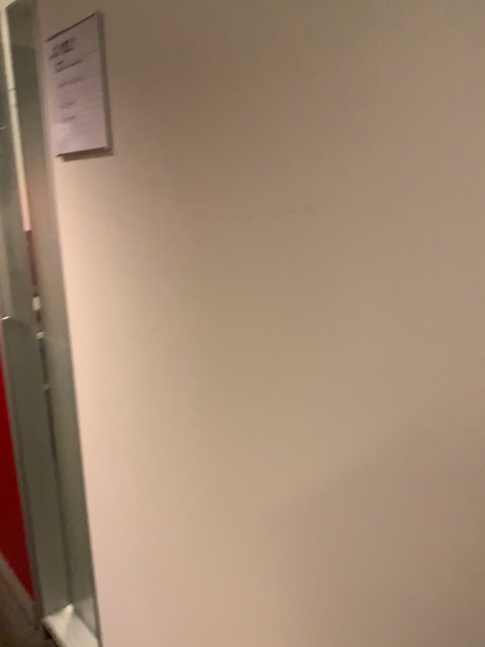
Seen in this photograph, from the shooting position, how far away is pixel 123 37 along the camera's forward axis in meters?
0.86

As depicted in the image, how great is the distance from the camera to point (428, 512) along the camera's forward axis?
57cm

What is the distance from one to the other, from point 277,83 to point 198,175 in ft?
0.60

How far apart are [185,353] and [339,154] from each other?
1.36 ft

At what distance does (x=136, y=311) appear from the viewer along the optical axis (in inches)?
38.2

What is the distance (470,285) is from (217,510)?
564mm

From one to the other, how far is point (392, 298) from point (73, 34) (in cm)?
79

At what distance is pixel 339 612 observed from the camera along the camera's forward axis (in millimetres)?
698

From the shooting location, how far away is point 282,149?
0.64 m

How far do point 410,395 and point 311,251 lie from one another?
19 centimetres

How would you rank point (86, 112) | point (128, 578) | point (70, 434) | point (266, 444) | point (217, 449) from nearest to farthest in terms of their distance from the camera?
point (266, 444) → point (217, 449) → point (86, 112) → point (128, 578) → point (70, 434)

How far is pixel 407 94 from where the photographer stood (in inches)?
19.8

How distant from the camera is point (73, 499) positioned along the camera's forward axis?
172 centimetres

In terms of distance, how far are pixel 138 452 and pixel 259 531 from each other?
349mm

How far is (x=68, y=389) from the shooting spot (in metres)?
1.65

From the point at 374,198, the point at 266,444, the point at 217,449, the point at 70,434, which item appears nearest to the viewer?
the point at 374,198

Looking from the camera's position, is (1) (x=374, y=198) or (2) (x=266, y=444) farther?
(2) (x=266, y=444)

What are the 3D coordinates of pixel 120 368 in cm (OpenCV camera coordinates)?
(-23, 9, 106)

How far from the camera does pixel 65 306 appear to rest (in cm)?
127

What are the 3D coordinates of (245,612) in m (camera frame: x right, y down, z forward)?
(0.01, 0.45, 0.87)

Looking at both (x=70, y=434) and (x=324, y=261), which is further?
(x=70, y=434)

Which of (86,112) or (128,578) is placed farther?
(128,578)

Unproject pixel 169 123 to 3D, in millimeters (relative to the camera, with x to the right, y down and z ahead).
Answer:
(-104, -287, 800)
